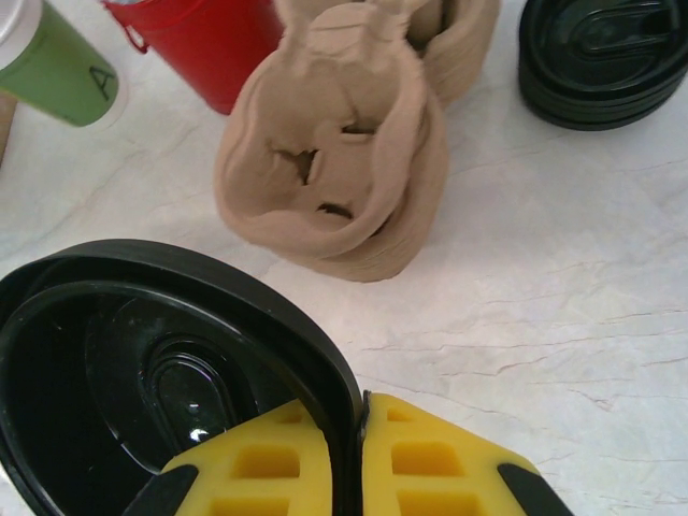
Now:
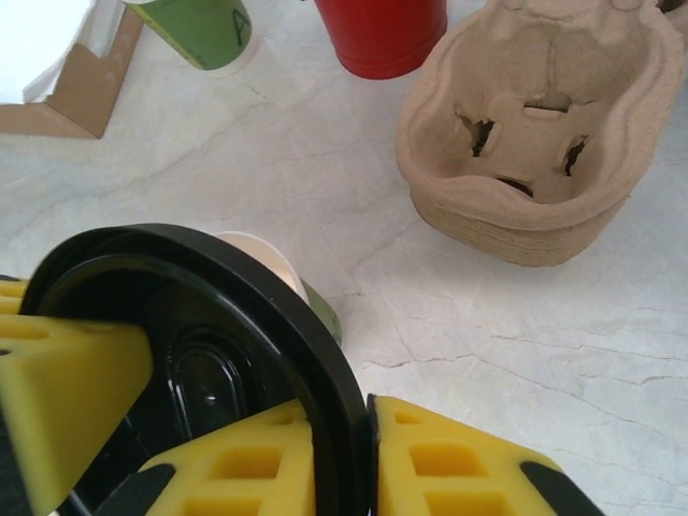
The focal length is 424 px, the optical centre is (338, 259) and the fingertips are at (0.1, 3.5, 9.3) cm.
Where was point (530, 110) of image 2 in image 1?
[344, 135]
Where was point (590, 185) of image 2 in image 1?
[365, 208]
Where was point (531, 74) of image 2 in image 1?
[337, 103]
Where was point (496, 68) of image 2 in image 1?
[307, 101]
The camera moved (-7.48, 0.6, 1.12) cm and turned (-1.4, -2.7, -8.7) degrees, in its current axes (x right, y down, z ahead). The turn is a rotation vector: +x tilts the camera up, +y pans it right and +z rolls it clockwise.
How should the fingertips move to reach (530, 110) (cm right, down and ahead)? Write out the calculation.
Same point in image 1: (344, 135)
Lens distortion: small
Corrected for the turn = (344, 135) rotated by (1.4, 2.7, 8.7) degrees = (384, 127)
Shift in x = 384 - 530 = -146 px
Pixels from centre = 384 - 338 = 46 px
Depth = (focal length * move right - pixels from centre * move ahead) / shift = (424 * (-7.48) - 46 * 1.12) / (-146) = (-3171.52 - 51.52) / (-146) = -3223.04 / (-146) = 22.1 cm
Right of the camera: about 10.1 cm
Down from the camera: about -7.9 cm
From the fingertips = (right, down, depth) - fingertips = (10.1, -7.9, 22.1) - (0.1, 3.5, 9.3) = (10.0, -11.4, 12.8) cm
If I closed now, would that point be between the fingertips? no
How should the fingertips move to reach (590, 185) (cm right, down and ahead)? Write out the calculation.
Same point in image 1: (365, 208)
Lens distortion: small
Corrected for the turn = (365, 208) rotated by (1.4, 2.7, 8.7) degrees = (393, 203)
Shift in x = 393 - 590 = -197 px
Pixels from centre = 393 - 338 = 55 px
Depth = (focal length * move right - pixels from centre * move ahead) / shift = (424 * (-7.48) - 55 * 1.12) / (-197) = (-3171.52 - 61.6) / (-197) = -3233.12 / (-197) = 16.4 cm
Right of the camera: about 9.9 cm
Down from the camera: about -2.9 cm
From the fingertips = (right, down, depth) - fingertips = (9.9, -2.9, 16.4) - (0.1, 3.5, 9.3) = (9.8, -6.4, 7.1) cm
If I closed now, would that point be between the fingertips? no
